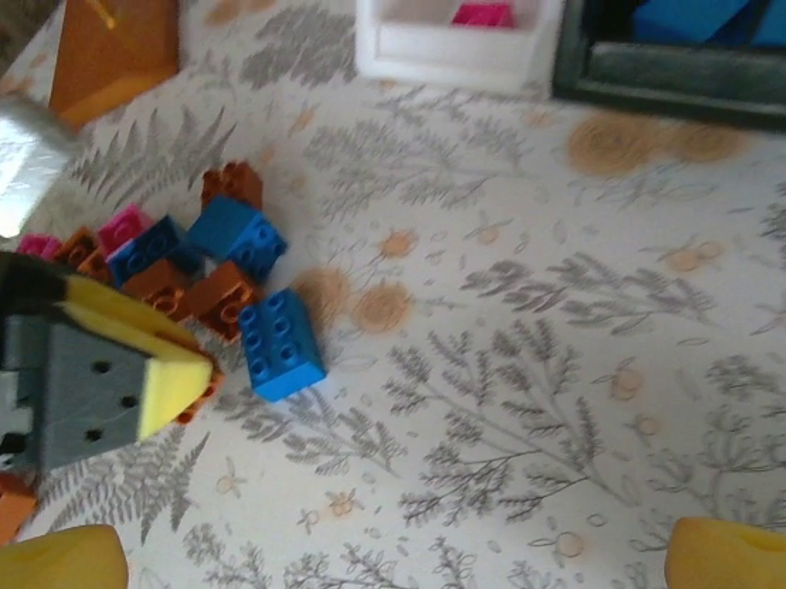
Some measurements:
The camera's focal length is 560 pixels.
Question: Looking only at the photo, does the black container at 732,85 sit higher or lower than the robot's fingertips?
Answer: In the photo, the black container at 732,85 appears higher than the robot's fingertips.

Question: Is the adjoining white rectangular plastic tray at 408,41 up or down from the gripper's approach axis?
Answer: In the end effector's frame, pointing straight at the adjoining white rectangular plastic tray at 408,41 requires the gripper to move up.

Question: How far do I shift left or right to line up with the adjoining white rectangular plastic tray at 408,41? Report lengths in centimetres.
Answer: 1.1 centimetres to the right to line up with the adjoining white rectangular plastic tray at 408,41.

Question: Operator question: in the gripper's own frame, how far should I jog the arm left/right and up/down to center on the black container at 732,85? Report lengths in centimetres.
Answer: The sideways and vertical offset from the gripper's axis to the black container at 732,85 is 14.0 centimetres to the right and 7.1 centimetres up.

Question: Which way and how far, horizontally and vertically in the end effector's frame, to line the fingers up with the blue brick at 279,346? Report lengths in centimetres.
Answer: The alignment correction needed for the blue brick at 279,346 in the gripper's own frame is 5.3 centimetres to the left and 4.5 centimetres down.

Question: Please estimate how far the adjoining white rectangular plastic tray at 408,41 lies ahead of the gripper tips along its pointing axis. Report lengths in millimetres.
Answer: 272 millimetres.

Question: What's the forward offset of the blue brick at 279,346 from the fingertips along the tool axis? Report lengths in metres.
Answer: Around 0.172 metres to go.

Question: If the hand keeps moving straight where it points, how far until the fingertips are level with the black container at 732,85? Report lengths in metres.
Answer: Approximately 0.176 metres.

